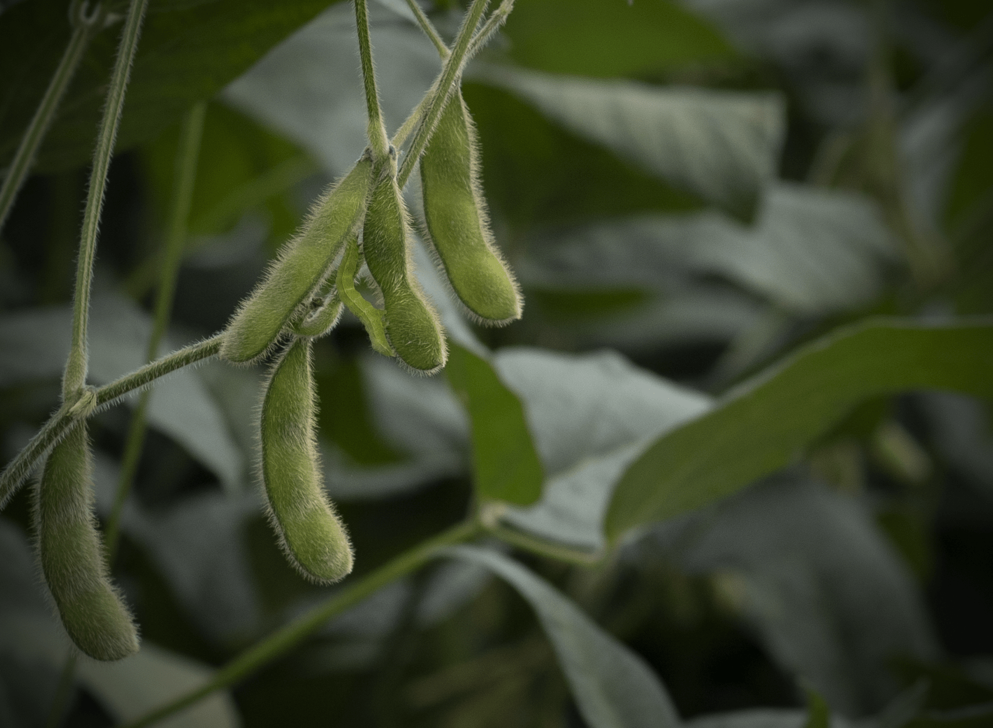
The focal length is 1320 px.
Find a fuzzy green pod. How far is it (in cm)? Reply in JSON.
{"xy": [299, 472], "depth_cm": 25.2}
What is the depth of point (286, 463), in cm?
25.1
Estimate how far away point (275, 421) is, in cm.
25.0
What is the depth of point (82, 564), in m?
0.251
